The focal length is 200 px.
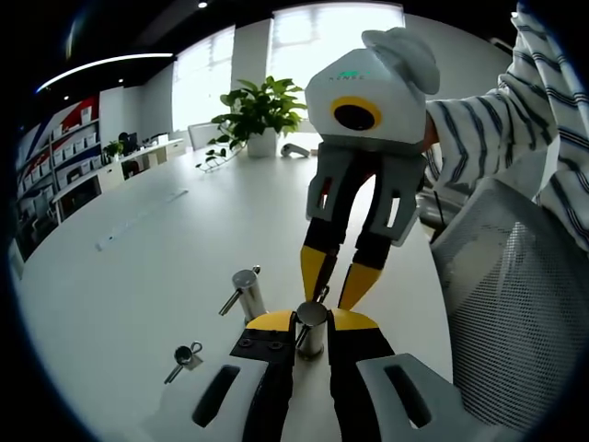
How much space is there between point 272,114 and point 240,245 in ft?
1.990

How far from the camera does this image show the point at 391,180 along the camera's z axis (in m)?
0.125

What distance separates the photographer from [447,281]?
9.29 inches

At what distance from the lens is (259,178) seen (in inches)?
21.02

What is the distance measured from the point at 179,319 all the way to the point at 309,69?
270.0cm

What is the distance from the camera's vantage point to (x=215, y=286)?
0.666 feet

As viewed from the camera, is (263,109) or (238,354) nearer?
(238,354)

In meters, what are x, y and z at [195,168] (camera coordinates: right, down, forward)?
(-0.444, -0.223, 0.654)

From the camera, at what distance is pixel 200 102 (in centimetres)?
258.2

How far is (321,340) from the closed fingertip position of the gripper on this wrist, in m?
0.031

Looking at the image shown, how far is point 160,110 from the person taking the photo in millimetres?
2868

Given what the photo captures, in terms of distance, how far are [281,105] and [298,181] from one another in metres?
0.405

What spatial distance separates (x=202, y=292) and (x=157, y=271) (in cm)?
9.0

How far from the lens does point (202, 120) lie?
274.1 cm

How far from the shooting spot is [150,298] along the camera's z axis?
0.553ft

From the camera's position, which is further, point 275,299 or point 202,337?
point 275,299

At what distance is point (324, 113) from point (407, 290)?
0.213m

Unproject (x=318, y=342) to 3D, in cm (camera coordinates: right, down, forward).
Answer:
(0.8, 8.6, 12.6)

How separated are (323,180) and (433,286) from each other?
0.202m

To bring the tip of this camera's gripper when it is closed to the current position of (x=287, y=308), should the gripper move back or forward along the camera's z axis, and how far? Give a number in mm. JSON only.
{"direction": "forward", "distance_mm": 73}

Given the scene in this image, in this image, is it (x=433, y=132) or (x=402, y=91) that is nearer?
(x=402, y=91)

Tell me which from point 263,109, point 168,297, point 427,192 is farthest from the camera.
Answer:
point 427,192

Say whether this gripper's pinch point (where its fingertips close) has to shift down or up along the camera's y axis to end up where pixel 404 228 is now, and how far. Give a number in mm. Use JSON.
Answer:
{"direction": "up", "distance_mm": 56}

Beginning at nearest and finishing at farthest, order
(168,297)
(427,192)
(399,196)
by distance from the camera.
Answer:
1. (399,196)
2. (168,297)
3. (427,192)

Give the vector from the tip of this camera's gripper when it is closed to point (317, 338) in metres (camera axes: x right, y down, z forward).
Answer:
(0.003, 0.021, 0.006)

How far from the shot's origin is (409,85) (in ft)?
0.246

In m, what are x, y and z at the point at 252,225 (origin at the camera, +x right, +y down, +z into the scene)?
(-0.094, -0.001, 0.321)
